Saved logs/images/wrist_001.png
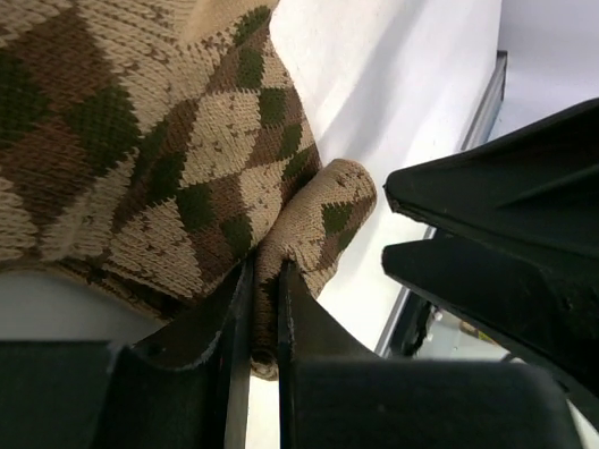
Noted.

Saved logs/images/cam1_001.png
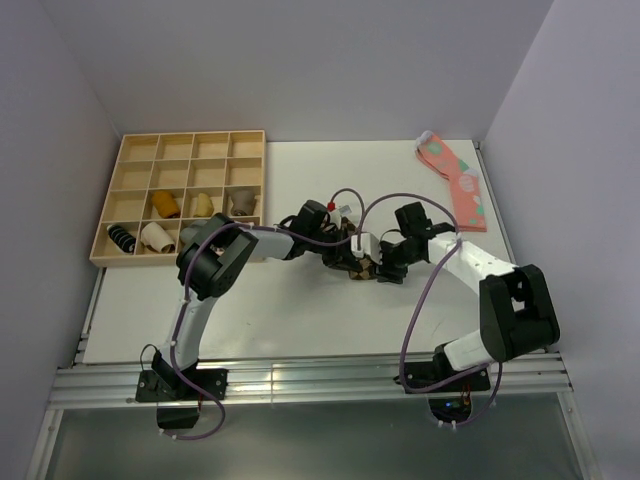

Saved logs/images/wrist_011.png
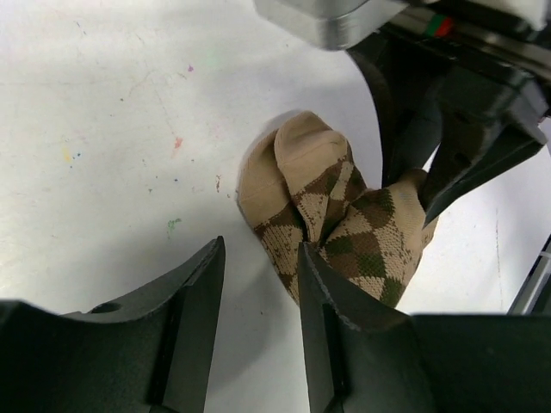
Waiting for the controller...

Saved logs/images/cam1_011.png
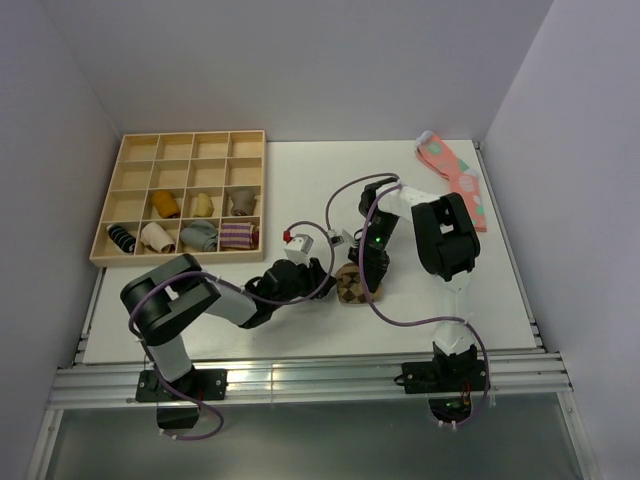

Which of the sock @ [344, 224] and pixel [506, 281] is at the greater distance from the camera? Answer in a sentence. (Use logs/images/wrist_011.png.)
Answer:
Pixel [506, 281] is further away.
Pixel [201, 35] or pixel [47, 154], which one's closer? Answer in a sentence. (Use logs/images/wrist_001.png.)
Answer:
Pixel [47, 154] sits closer.
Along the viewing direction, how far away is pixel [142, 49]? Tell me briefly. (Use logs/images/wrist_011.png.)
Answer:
Roughly 6.3 inches.
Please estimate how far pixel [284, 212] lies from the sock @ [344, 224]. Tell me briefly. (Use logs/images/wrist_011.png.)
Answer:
Around 1.4 inches.
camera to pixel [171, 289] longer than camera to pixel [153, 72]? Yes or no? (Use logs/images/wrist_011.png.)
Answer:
No.
